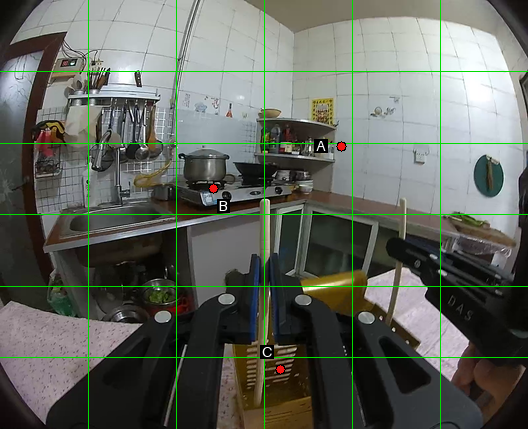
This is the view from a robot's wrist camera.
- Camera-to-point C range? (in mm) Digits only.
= 169
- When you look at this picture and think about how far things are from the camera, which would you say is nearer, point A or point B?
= point B
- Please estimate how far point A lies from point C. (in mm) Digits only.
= 1910
